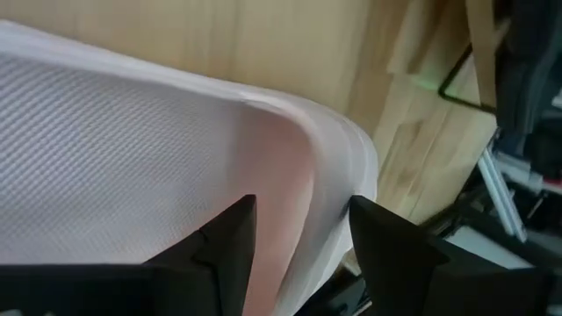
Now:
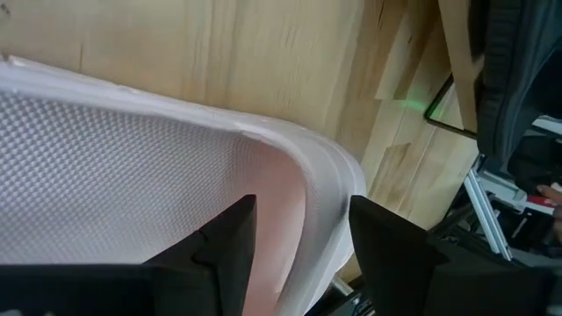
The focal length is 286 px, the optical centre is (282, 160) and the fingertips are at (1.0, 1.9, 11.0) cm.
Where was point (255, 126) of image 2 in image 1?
[262, 96]
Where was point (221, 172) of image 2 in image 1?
[225, 153]
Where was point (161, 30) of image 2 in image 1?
out of view
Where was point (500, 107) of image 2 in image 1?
[523, 78]
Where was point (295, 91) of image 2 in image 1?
[303, 62]
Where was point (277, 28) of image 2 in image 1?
out of view
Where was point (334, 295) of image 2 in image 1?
[343, 275]
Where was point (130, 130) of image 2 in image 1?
[131, 103]
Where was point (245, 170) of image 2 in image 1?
[251, 150]
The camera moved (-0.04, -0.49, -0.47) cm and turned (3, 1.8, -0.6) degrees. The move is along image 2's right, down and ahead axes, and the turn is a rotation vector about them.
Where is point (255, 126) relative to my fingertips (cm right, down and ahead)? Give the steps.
In image 1: (262, 96)
Lens distortion: small
Without the rotation = (262, 96) rotated by (-3, -1.8, 0.6) degrees = (254, 111)
Parallax in y = 111 - 126 = -15 px
Pixels from centre = 111 - 160 = -49 px
Depth = (focal length · move down - pixels from centre · move ahead) / parallax = (286 · (-0.49) - (-49) · (-0.47)) / (-15) = (-140.14 - 23.03) / (-15) = -163.17 / (-15) = 10.9 cm
Right of the camera = (x - centre x) · depth / focal length = (255 - 282) · 10.9 / 286 = -1.0 cm
Down from the camera = (y - centre y) · depth / focal length = (126 - 160) · 10.9 / 286 = -1.3 cm
From the fingertips = (right, down, depth) - fingertips = (-1.0, -1.3, 10.9) - (1.0, 1.9, 11.0) = (-2.0, -3.2, -0.1) cm
Between the fingers? no
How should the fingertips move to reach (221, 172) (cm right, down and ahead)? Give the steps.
In image 1: (225, 153)
Lens distortion: small
Without the rotation = (225, 153) rotated by (-3, -1.8, 0.6) degrees = (216, 167)
Parallax in x = 216 - 221 = -5 px, too small to triangulate
Estimated depth ≈ 12.5 cm
Right of the camera = (x - centre x) · depth / focal length = (221 - 282) · 12.5 / 286 = -2.7 cm
Down from the camera = (y - centre y) · depth / focal length = (172 - 160) · 12.5 / 286 = 0.5 cm
From the fingertips = (right, down, depth) - fingertips = (-2.7, 0.5, 12.5) - (1.0, 1.9, 11.0) = (-3.7, -1.4, 1.5) cm
Between the fingers? no
